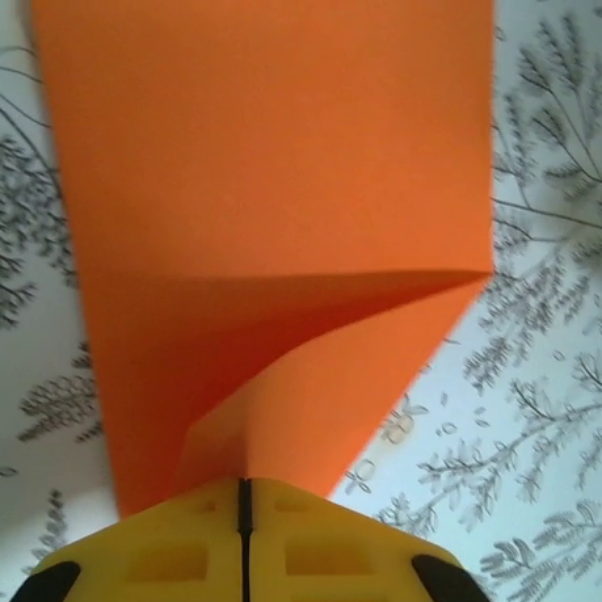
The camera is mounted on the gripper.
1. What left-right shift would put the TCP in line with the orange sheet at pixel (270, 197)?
0.5 centimeters right.
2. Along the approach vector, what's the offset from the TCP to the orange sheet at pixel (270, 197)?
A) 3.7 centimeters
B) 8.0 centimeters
A)
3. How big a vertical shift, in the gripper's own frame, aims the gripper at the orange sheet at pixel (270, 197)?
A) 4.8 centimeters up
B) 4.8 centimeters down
A)
